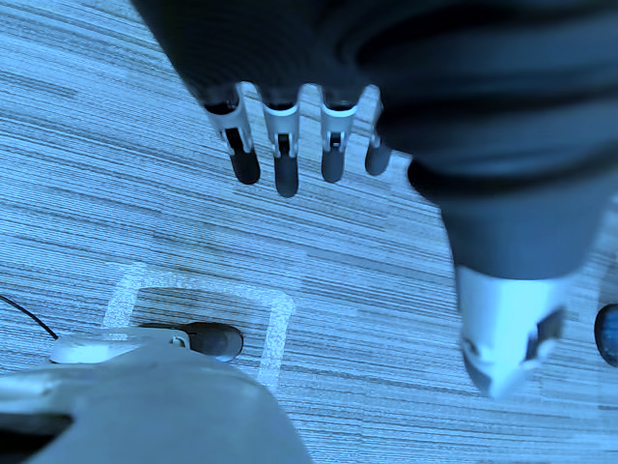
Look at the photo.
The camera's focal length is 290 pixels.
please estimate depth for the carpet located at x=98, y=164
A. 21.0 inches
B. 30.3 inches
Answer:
A
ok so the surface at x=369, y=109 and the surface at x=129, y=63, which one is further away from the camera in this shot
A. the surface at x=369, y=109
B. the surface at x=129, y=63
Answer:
A
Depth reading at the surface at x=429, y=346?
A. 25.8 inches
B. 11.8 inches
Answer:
A
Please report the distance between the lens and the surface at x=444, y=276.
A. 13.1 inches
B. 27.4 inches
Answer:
B
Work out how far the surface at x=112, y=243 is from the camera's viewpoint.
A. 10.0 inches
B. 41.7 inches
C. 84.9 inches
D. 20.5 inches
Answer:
D
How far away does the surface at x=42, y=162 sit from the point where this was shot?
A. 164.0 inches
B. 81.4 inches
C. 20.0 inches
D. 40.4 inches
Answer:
C
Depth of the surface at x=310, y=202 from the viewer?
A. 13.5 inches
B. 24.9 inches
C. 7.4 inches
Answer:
B
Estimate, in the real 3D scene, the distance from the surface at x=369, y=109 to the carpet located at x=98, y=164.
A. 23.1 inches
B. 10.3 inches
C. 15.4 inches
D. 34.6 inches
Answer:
A
